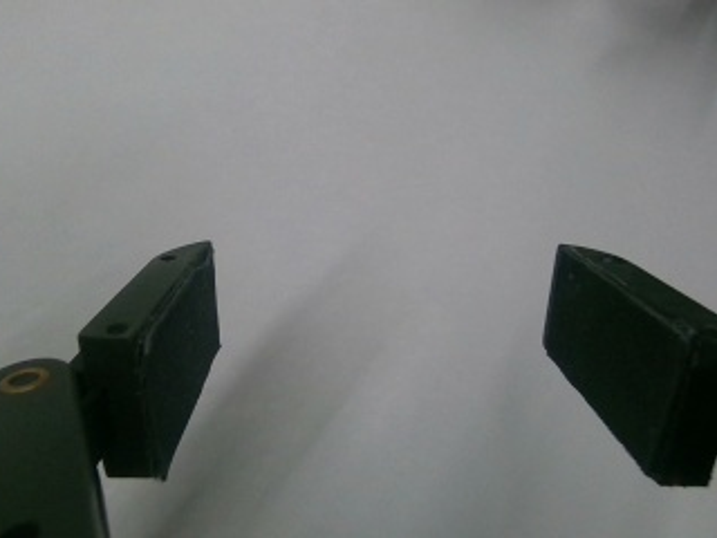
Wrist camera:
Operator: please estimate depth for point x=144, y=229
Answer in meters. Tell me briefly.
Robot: Point x=144, y=229 lies at roughly 0.148 meters from the camera.
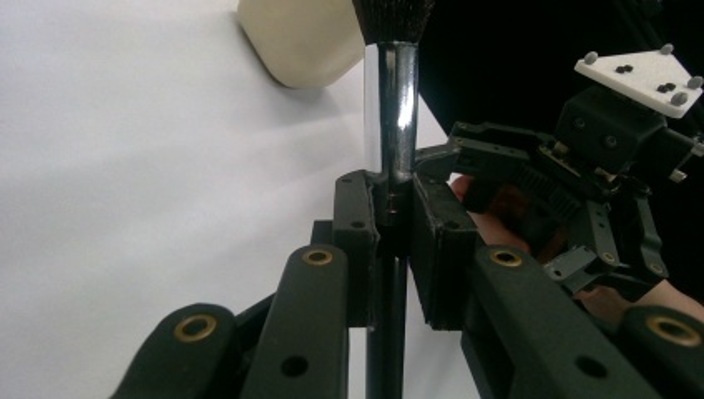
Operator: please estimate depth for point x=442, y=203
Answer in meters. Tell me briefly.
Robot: Point x=442, y=203 lies at roughly 0.085 meters from the camera.
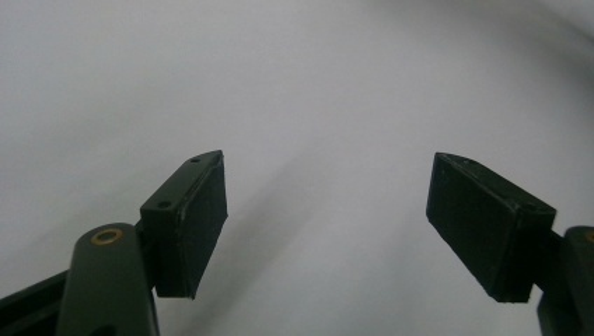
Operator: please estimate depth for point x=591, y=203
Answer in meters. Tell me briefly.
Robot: Point x=591, y=203 lies at roughly 0.215 meters from the camera.
